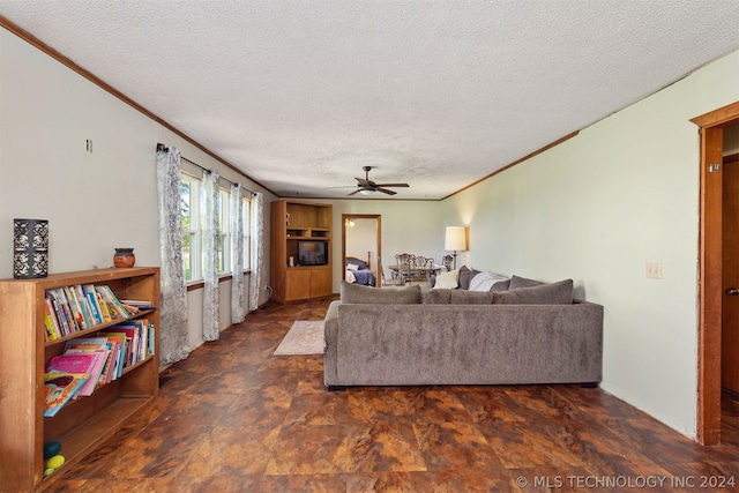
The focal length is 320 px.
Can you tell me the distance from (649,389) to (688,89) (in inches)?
84.4

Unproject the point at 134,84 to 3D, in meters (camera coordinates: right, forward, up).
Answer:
(-1.73, 2.36, 1.19)

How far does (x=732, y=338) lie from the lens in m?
2.71

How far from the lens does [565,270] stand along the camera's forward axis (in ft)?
11.2

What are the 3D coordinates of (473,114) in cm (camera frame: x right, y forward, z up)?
(92, 282, 116)

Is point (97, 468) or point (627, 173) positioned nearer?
point (97, 468)

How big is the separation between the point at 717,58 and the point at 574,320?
2021 mm

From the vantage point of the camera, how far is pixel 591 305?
9.41 feet

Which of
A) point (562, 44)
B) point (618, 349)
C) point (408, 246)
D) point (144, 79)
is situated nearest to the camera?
point (562, 44)

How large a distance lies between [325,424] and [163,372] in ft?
6.16

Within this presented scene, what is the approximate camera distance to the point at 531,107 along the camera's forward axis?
2660mm

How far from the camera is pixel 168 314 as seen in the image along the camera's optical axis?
313 centimetres

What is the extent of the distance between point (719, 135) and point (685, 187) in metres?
0.35

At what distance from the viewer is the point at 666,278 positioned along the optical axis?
2.29 m

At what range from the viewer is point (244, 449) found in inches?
78.3

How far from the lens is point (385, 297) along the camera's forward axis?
2.93 meters

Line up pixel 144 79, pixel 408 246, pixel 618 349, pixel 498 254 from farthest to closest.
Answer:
pixel 408 246 > pixel 498 254 > pixel 618 349 > pixel 144 79

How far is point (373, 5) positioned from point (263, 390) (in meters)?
2.85

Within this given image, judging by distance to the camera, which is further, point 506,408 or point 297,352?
point 297,352

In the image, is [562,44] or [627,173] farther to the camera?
[627,173]

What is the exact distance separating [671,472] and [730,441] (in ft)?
2.28

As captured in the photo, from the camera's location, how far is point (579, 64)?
199cm

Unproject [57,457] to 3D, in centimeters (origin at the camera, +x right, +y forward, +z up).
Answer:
(-170, 175, -115)
